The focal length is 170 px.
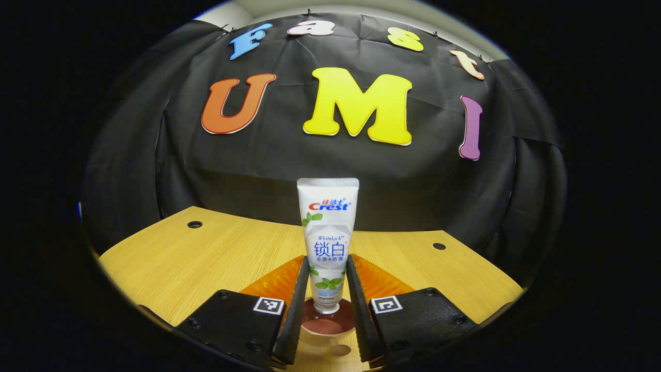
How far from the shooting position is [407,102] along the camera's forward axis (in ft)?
1.42

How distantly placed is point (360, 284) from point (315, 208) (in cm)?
6.5

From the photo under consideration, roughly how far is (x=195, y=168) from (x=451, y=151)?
36.14 inches

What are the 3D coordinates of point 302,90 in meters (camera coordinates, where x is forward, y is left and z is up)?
(0.441, 0.085, 0.360)

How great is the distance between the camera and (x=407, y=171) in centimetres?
47.2

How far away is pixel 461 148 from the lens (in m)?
0.45

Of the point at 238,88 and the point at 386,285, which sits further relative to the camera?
the point at 238,88

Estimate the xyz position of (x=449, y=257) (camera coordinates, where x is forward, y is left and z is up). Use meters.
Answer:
(0.346, -0.351, -0.224)

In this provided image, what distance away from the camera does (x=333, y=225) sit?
0.348ft

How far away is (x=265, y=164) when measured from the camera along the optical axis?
46.7 centimetres

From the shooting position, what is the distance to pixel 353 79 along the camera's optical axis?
1.393 ft

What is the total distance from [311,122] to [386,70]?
36.2 centimetres

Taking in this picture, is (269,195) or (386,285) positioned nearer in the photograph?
(386,285)

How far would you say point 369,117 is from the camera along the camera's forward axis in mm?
445

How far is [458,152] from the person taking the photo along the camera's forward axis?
1.483ft

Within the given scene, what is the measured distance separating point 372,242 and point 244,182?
0.43 meters

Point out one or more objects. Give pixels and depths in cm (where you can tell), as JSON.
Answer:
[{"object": "tan cup", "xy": [327, 325]}, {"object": "white toothpaste tube", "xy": [328, 227], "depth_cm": 10.6}]

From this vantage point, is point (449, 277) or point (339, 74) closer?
point (449, 277)
